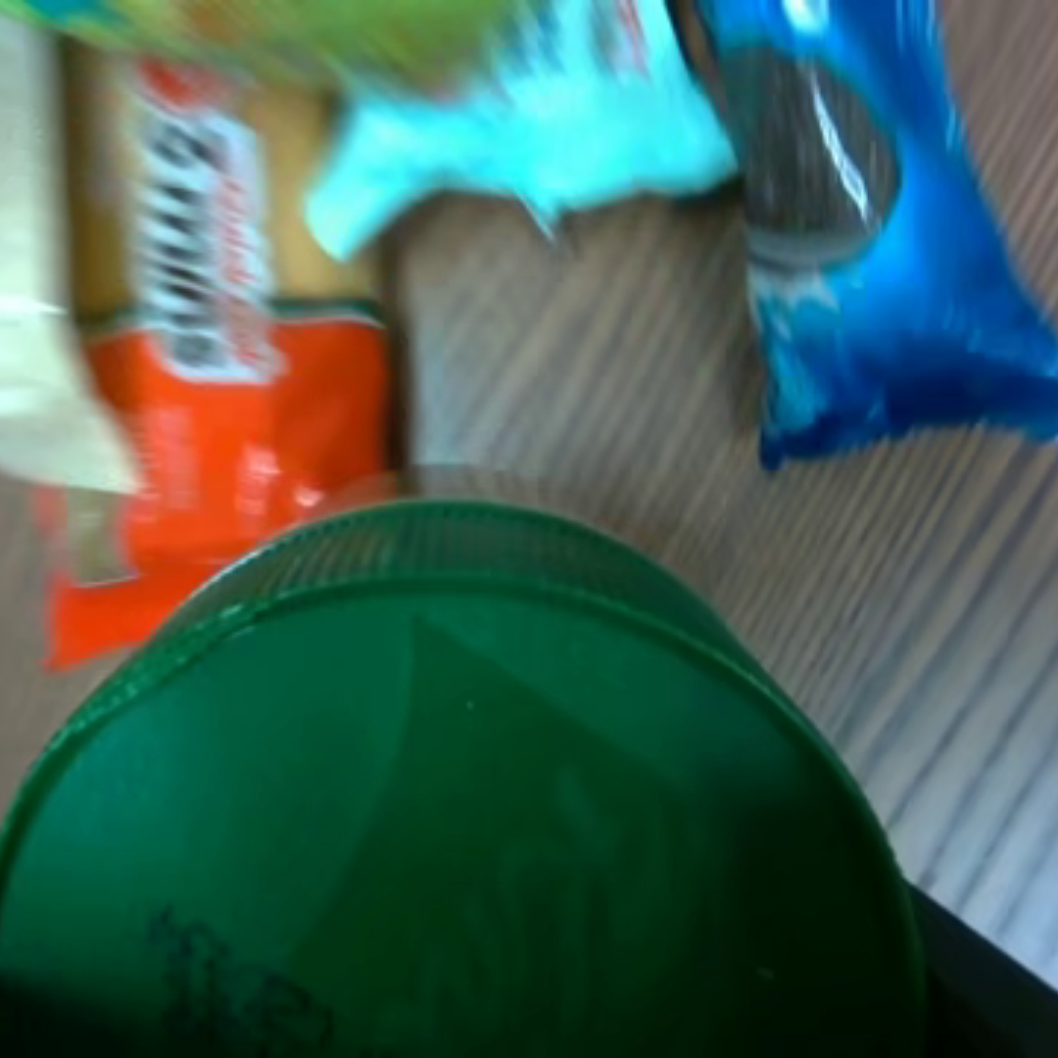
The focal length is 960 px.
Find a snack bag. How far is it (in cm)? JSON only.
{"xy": [577, 127], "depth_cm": 17.6}
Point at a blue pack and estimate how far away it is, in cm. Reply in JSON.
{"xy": [909, 339], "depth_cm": 16.9}
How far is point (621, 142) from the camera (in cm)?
17.8
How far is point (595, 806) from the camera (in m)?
0.062
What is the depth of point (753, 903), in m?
0.063
